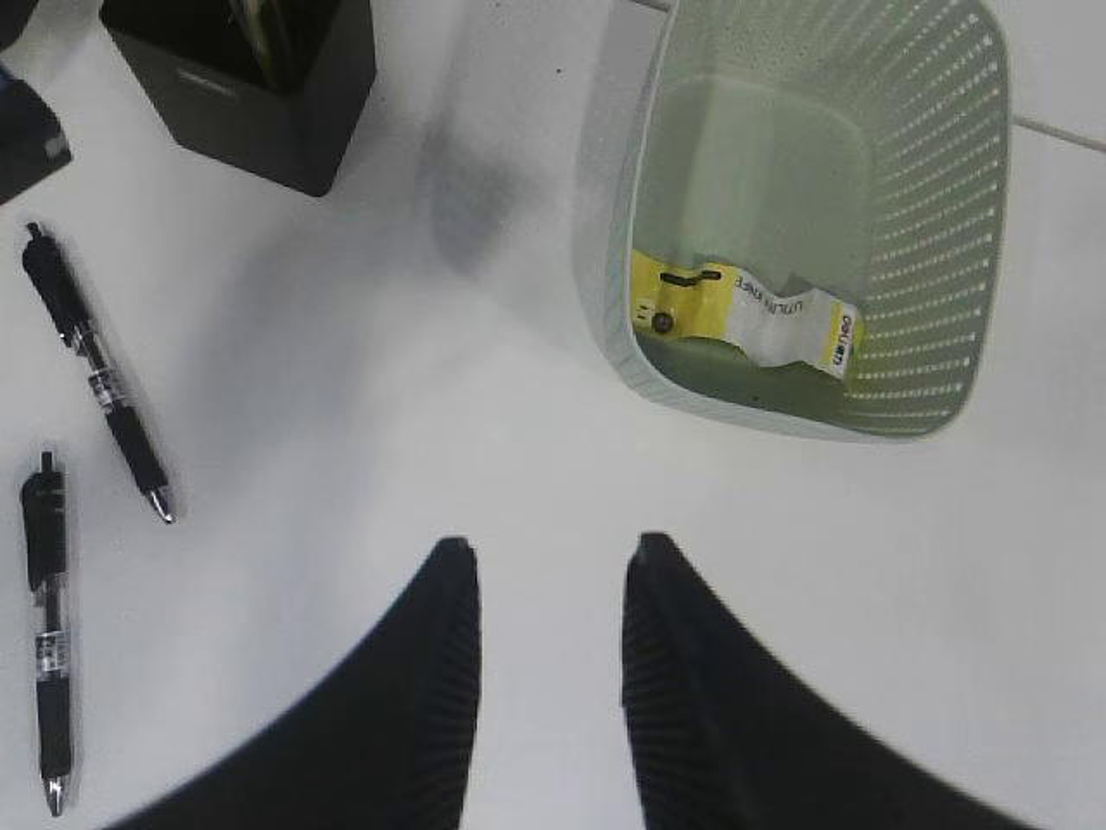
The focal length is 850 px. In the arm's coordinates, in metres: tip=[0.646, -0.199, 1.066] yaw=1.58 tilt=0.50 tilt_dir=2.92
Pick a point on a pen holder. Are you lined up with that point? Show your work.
Pen holder: at (185, 47)
Spot straight below the gripper: (460, 474)
Error right in the image ≈ -0.108 m
Error up in the image ≈ 0.169 m
Image right, in the arm's axes = (cos(yaw), sin(yaw)) = (cos(1.58), sin(1.58)) = (-0.009, 1.000)
Image up, in the arm's axes = (-sin(yaw), cos(yaw)) = (-1.000, -0.009)
Move = error right × image right + error up × image up = -0.108 × (-0.009, 1.000) + 0.169 × (-1.000, -0.009) = (-0.168, -0.110) m
Target = tip + move = (0.646, -0.199) + (-0.168, -0.110) = (0.478, -0.309) m
Length of the move = √((-0.168)² + (-0.110)²) = 0.201 m
Lined up (within 0.02 m)? 0.201 ≥ 0.02, so no
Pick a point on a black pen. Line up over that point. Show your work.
Black pen: at (47, 268)
Spot straight below the gripper: (460, 474)
Error right in the image ≈ -0.179 m
Error up in the image ≈ 0.092 m
Image right, in the arm's axes = (cos(yaw), sin(yaw)) = (cos(1.58), sin(1.58)) = (-0.009, 1.000)
Image up, in the arm's axes = (-sin(yaw), cos(yaw)) = (-1.000, -0.009)
Move = error right × image right + error up × image up = -0.179 × (-0.009, 1.000) + 0.092 × (-1.000, -0.009) = (-0.090, -0.180) m
Target = tip + move = (0.646, -0.199) + (-0.090, -0.180) = (0.556, -0.379) m
Length of the move = √((-0.090)² + (-0.180)²) = 0.201 m
Lined up already (within 0.02 m)? 0.201 ≥ 0.02, so no
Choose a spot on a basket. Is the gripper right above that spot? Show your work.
Basket: at (823, 139)
Spot straight below the gripper: (460, 474)
Error right in the image ≈ 0.193 m
Error up in the image ≈ 0.174 m
Image right, in the arm's axes = (cos(yaw), sin(yaw)) = (cos(1.58), sin(1.58)) = (-0.009, 1.000)
Image up, in the arm's axes = (-sin(yaw), cos(yaw)) = (-1.000, -0.009)
Move = error right × image right + error up × image up = 0.193 × (-0.009, 1.000) + 0.174 × (-1.000, -0.009) = (-0.176, 0.191) m
Target = tip + move = (0.646, -0.199) + (-0.176, 0.191) = (0.470, -0.008) m
Length of the move = √((-0.176)² + 0.191²) = 0.260 m
Lined up (within 0.02 m)? 0.260 ≥ 0.02, so no
